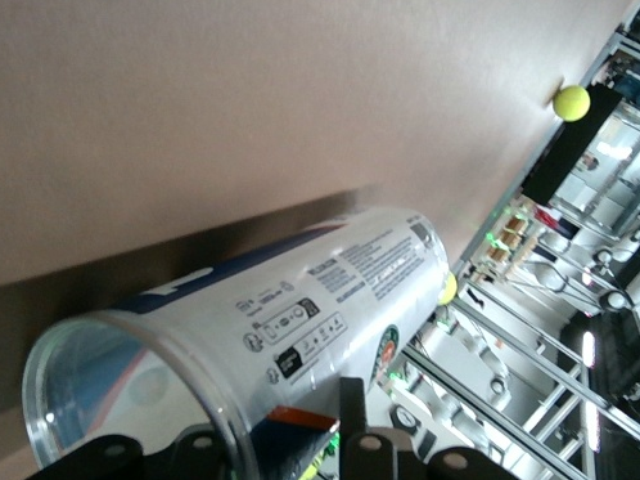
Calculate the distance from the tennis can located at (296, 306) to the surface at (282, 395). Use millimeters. Best guess: 29 mm.
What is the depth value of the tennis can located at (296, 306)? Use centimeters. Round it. It's 15 cm away.
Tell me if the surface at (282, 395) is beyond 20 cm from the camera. no
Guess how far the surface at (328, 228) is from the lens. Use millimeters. It's about 210 mm away.
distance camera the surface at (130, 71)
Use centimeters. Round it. Maybe 11 cm.
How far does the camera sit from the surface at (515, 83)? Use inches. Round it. About 21 in.
